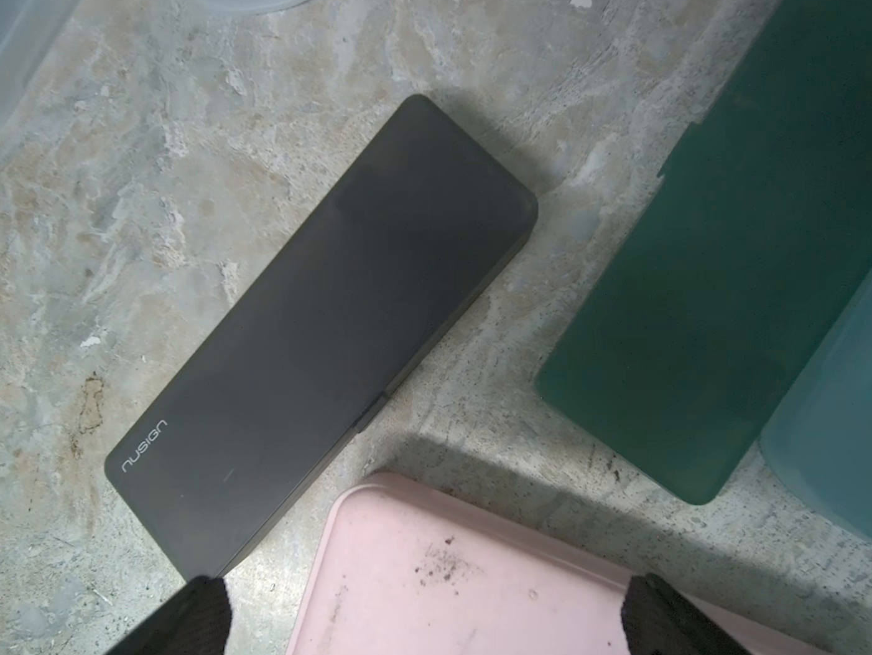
**Question:** If the end effector should aim straight at the pink case located at [458, 625], what in-plane move is needed? Answer in meters.
**Answer:** 0.015 m to the right / 0.053 m down

**Question:** Tell me the sideways offset of the black case located at [321, 327] relative to the end effector. Answer in meters.
**Answer:** 0.037 m to the left

**Question:** Wrist camera view: which way, up or down, to aim the gripper at the black case located at [321, 327]?
**Answer:** Up

**Question:** Ignoring left-right and up-down, how far ahead of the fingers along the gripper's axis is the black case located at [321, 327]? Answer in meters.
**Answer:** 0.093 m

